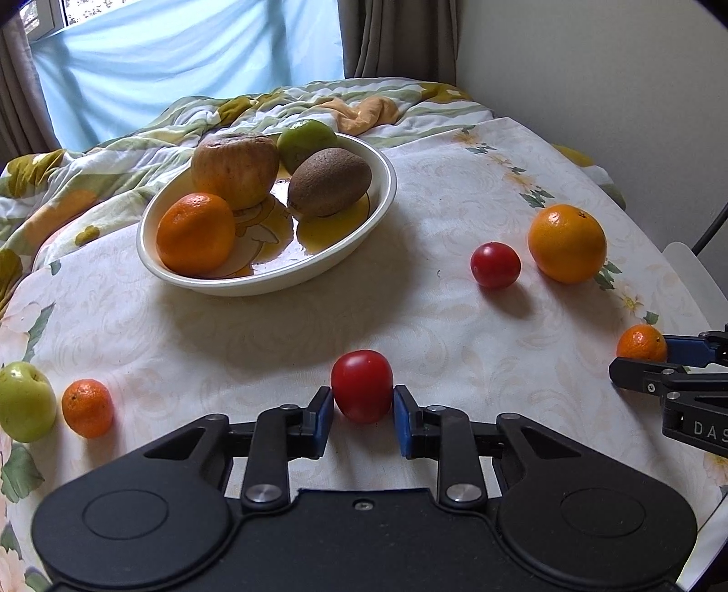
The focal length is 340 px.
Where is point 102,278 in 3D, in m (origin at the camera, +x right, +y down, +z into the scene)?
(-0.226, -0.034, 0.227)

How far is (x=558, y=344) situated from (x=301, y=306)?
0.515 ft

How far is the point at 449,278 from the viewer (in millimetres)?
211

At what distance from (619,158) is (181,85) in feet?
4.989

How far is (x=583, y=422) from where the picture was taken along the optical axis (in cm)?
15.1

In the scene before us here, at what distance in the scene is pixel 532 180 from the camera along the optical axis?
28.2 cm

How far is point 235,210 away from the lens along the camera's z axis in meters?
0.241

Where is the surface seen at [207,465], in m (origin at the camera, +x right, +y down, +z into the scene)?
(-0.039, 0.037, 0.073)

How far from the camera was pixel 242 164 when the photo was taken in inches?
8.27

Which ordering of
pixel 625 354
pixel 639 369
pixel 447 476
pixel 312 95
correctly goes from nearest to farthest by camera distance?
pixel 447 476 → pixel 639 369 → pixel 625 354 → pixel 312 95

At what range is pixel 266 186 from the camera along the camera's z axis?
0.771 ft

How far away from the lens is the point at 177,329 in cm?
19.3

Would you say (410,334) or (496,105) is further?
(496,105)

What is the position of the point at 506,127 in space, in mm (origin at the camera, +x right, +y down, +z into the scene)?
(172, -231, 338)

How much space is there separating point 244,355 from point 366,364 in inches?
3.11

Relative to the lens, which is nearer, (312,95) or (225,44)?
(312,95)

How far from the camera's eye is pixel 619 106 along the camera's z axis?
50.1cm

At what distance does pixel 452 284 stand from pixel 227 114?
99.1cm

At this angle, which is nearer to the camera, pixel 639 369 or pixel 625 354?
pixel 639 369

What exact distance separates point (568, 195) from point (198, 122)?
38.65 inches

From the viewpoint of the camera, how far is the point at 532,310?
0.639 ft

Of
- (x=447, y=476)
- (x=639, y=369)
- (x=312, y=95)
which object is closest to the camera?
(x=447, y=476)

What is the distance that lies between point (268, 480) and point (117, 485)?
0.116 ft
